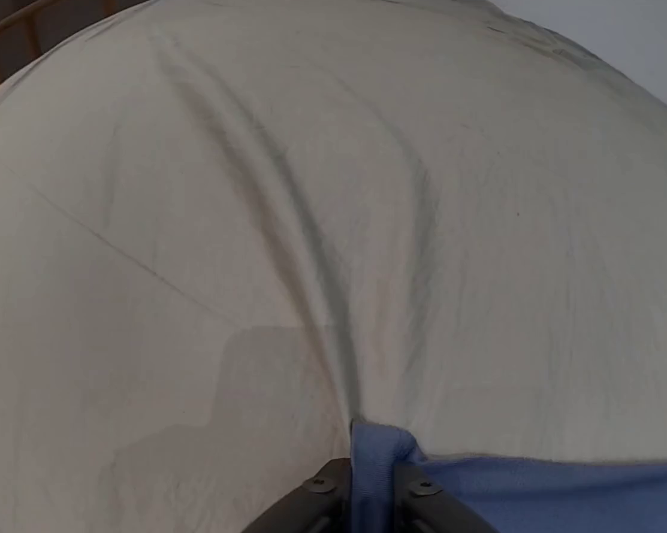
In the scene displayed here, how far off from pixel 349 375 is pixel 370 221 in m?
0.08

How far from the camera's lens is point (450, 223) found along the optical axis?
0.17m

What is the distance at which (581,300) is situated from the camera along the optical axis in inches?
5.61

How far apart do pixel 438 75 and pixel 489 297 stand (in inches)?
9.98

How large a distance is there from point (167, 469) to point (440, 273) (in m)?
0.13

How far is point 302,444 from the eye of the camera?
100mm

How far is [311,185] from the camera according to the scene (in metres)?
0.17

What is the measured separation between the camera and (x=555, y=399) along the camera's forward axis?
111 mm

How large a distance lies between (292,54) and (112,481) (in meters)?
0.35

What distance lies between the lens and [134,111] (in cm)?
22.2

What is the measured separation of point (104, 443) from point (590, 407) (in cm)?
19.5

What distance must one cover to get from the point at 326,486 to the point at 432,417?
4.6cm

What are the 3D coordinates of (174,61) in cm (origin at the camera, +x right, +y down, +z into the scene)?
(-16.2, -20.8, 28.5)

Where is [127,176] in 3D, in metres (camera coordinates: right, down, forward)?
(-0.120, -0.055, 0.175)

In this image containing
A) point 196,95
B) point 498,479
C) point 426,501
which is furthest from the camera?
point 196,95

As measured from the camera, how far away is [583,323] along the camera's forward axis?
0.13 metres

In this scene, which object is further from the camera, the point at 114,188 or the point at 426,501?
the point at 114,188

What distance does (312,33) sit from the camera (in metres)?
0.34

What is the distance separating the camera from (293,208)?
0.532 ft

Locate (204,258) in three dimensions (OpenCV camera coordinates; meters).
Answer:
(-0.056, -0.005, 0.143)

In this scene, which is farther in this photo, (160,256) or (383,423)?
(160,256)

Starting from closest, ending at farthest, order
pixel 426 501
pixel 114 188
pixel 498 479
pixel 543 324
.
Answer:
pixel 426 501 < pixel 498 479 < pixel 543 324 < pixel 114 188

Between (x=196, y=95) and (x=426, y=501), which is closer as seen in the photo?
(x=426, y=501)
